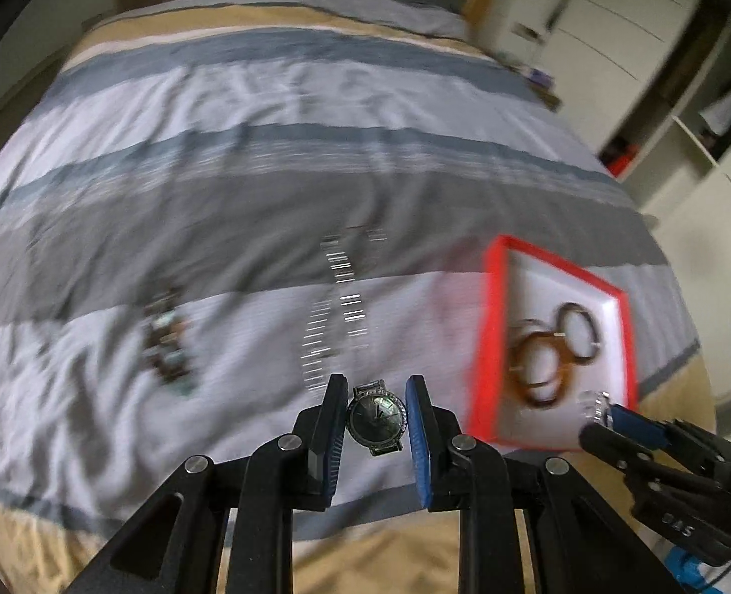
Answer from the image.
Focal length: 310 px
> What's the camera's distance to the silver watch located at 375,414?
11.7 centimetres
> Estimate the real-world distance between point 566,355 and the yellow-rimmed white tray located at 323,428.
I can't answer that: there isn't a yellow-rimmed white tray in the photo.
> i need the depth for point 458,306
28.4 centimetres
